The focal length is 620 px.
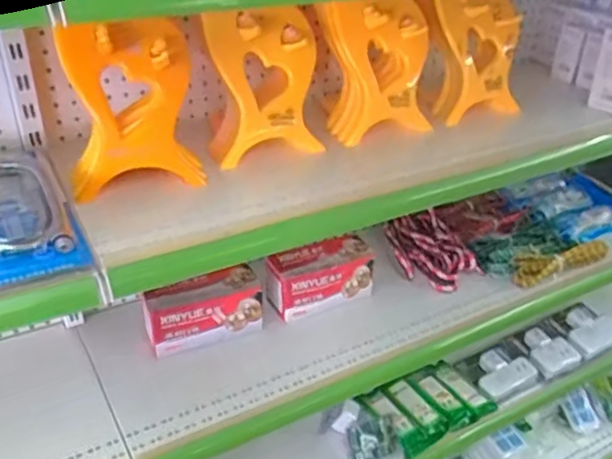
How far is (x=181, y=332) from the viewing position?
102.4cm

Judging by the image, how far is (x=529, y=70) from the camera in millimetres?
1472

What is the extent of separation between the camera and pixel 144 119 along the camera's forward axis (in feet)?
2.624

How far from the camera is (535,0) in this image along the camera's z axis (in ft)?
4.629

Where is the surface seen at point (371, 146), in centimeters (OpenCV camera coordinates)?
(10.0, -12.6, 95.1)

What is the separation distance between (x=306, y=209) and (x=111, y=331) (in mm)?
498

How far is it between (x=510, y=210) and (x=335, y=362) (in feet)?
2.370

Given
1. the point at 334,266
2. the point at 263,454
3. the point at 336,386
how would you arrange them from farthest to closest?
the point at 263,454 → the point at 334,266 → the point at 336,386

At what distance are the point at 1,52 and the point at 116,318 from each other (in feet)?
1.633

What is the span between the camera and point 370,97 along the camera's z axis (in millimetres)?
987

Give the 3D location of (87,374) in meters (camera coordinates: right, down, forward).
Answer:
(-0.358, 0.238, 1.020)

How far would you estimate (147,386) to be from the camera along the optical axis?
1.004 m

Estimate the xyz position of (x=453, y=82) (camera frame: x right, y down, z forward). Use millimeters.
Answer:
(258, -257, 1091)

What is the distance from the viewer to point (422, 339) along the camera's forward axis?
3.774 feet

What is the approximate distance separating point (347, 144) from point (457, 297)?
437 millimetres

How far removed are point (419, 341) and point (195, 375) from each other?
412 millimetres

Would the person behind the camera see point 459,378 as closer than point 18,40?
No

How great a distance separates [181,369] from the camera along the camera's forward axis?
3.429 feet

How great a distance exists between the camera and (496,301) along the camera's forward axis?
4.070ft

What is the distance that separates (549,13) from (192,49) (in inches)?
32.91

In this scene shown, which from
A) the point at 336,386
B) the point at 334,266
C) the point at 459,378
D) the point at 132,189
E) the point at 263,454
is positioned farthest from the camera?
the point at 459,378

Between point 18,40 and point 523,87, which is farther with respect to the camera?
point 523,87

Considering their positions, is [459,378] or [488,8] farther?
[459,378]
